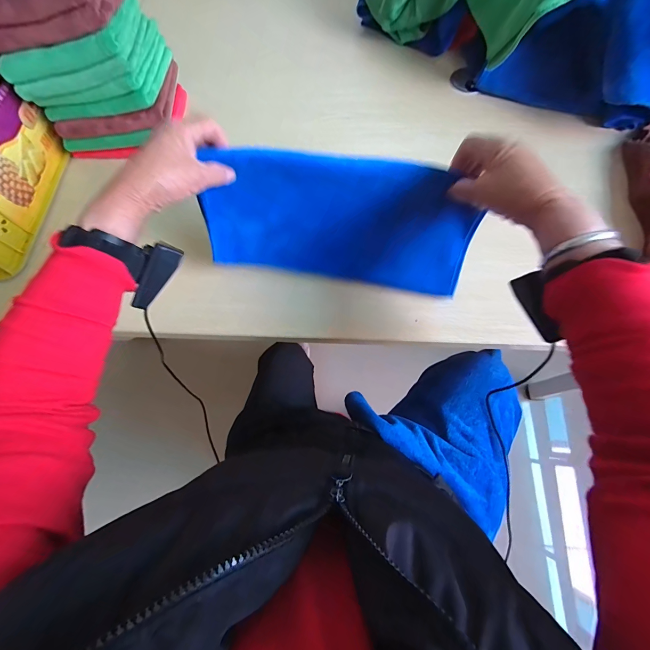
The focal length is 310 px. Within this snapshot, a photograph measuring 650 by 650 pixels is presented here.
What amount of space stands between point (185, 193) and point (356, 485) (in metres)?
0.304

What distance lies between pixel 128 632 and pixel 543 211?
375mm

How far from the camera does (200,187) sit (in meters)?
0.318

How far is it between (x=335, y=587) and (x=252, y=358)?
60.8cm

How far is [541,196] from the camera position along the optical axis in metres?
0.270

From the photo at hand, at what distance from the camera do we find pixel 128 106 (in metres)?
0.496

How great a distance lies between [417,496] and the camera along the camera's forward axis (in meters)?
0.233

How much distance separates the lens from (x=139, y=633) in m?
0.128

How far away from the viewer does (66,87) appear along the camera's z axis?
1.508 ft

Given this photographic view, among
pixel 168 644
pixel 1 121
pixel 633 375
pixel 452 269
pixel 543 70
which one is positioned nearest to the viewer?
pixel 168 644

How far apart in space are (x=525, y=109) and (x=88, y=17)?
697 millimetres

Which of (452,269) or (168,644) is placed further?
(452,269)

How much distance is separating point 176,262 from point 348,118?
1.599 ft

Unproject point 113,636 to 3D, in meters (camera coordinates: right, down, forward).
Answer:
(-0.085, 0.126, 0.127)

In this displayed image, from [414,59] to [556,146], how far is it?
338 millimetres

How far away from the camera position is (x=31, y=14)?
394 mm

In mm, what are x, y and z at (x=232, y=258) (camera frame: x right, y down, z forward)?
(-130, -93, 439)

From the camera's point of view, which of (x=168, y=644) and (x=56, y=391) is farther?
(x=56, y=391)

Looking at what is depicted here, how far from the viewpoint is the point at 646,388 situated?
0.683 feet

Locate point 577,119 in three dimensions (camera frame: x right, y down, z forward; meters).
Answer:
(0.453, -0.368, 0.562)

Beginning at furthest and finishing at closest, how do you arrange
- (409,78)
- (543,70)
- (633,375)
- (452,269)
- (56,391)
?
(409,78)
(543,70)
(452,269)
(56,391)
(633,375)

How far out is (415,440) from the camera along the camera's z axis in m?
0.481

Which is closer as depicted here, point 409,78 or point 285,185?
point 285,185
